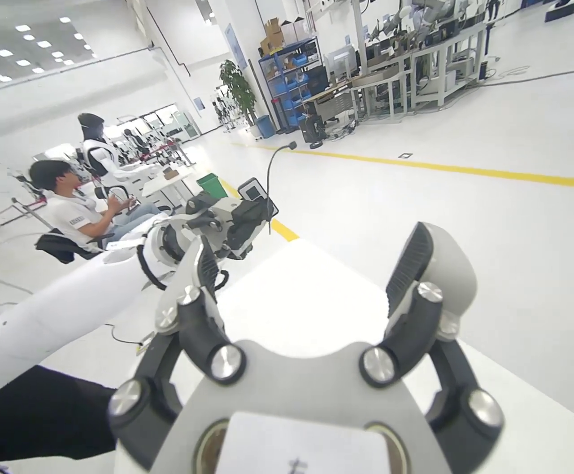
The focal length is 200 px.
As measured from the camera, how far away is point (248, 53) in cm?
428.4

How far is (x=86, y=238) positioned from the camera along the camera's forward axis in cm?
172.7

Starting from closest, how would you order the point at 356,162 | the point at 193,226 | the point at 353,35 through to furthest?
the point at 193,226 < the point at 356,162 < the point at 353,35

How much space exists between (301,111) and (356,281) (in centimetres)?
511.4

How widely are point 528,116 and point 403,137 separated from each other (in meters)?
1.18

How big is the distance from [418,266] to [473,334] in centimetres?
120.7

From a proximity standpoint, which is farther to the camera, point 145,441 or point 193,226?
point 193,226

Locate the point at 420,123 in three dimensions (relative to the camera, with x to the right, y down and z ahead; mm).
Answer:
(1718, -1450, 2935)

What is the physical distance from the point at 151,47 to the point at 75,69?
1.72 meters

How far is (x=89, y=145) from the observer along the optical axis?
6.796 feet

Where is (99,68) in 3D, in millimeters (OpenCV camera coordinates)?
(-4816, -3617, 4679)

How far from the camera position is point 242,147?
547.7 centimetres

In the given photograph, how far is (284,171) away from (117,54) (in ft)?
18.47

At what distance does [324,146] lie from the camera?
360.5 cm

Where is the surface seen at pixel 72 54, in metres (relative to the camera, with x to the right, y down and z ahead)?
(-5.271, -3.804, 4.482)

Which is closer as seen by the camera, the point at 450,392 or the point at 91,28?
the point at 450,392

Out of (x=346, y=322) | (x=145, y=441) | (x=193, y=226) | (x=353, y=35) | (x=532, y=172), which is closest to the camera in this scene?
(x=145, y=441)

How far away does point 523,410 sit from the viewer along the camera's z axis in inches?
10.41

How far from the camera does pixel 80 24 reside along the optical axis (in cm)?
437.7

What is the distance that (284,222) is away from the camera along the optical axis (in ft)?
6.95

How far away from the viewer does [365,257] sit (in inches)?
56.79

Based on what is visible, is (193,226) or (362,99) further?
(362,99)

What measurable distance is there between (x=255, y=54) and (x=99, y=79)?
12.511 ft
